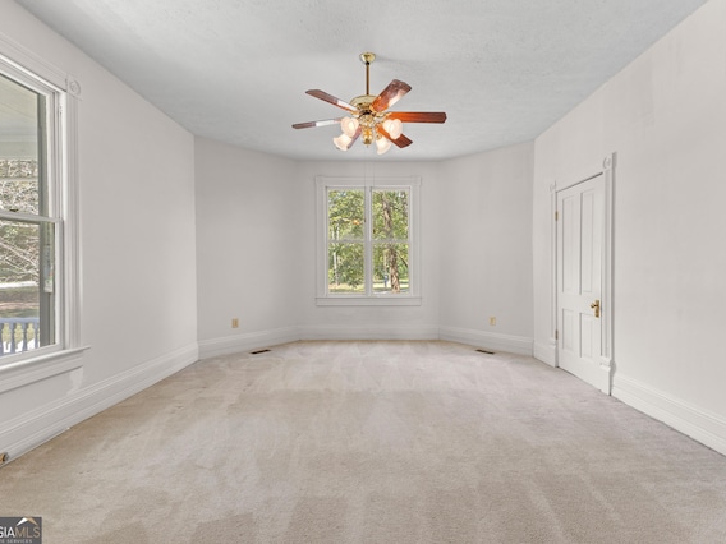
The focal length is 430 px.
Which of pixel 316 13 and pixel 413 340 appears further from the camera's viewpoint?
pixel 413 340

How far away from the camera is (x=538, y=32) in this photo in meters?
2.99

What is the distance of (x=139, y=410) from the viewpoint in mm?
3504

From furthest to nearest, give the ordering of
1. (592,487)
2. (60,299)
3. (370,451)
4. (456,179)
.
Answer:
(456,179) → (60,299) → (370,451) → (592,487)

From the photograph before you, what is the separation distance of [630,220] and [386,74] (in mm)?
2362

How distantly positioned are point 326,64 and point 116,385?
3.20 meters

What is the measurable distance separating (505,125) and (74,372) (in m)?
4.82

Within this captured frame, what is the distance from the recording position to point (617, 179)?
3.69m

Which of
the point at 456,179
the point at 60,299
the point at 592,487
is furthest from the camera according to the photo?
the point at 456,179

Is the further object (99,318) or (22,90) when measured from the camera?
(99,318)

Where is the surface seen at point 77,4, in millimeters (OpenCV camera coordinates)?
(-1775, -1665, 2713)

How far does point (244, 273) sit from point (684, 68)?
201 inches

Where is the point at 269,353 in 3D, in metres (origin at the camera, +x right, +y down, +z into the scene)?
(-1.24, 1.07, 5.73)

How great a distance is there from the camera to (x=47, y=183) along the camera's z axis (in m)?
3.07

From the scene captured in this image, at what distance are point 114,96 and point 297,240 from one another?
3271 millimetres

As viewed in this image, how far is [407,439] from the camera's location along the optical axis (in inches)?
112

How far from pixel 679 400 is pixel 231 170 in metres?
5.41

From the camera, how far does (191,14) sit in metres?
2.80

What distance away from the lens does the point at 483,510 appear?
2.03 metres

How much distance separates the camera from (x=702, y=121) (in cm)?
276

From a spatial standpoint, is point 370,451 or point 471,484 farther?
point 370,451

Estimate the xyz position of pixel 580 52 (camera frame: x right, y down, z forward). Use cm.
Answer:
(167, -168, 328)

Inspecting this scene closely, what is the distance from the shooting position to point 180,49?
3236 millimetres
